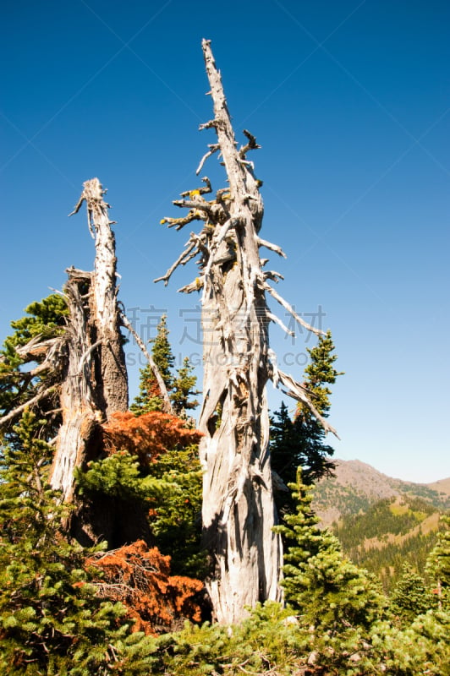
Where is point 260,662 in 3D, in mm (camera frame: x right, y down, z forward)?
(498, 4502, 5793)

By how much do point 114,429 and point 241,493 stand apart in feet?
13.6

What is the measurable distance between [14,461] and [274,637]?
478cm

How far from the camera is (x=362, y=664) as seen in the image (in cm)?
588

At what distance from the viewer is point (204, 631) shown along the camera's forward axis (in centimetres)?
627

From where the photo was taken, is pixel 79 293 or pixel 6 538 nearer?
pixel 6 538

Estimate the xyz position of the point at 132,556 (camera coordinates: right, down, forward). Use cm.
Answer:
(-175, 413, 791)

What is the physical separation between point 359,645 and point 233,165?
1322cm

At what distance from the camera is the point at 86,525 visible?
8.46 m

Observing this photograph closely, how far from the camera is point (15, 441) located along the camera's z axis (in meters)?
10.1

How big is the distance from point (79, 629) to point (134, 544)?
3.18 m

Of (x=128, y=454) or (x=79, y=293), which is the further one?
(x=79, y=293)

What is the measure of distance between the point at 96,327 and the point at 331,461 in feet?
51.2

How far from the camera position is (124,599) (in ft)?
24.2

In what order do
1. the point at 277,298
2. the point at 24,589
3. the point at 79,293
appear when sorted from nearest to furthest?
1. the point at 24,589
2. the point at 79,293
3. the point at 277,298

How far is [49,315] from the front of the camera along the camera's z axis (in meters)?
11.3

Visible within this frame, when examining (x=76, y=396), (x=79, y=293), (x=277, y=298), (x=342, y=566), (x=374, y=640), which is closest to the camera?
(x=374, y=640)

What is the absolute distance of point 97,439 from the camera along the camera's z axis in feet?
29.9

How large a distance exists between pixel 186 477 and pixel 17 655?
12.6 ft

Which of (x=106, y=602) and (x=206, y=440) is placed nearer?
(x=106, y=602)

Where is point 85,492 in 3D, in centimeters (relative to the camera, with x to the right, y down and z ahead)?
(-281, 310, 841)

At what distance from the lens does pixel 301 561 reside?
856 cm

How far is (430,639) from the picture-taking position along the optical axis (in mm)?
6141
